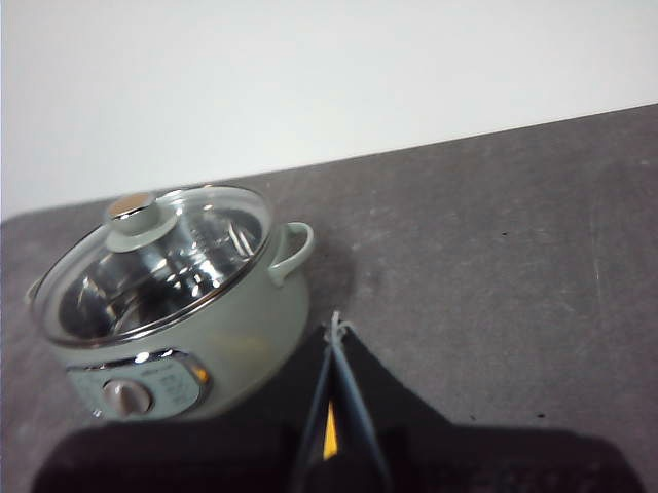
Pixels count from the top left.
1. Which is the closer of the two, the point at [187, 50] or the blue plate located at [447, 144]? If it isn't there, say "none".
none
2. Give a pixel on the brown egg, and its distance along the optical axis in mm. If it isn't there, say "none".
none
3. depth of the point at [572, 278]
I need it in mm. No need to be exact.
468
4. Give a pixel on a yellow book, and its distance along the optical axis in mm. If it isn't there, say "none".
none
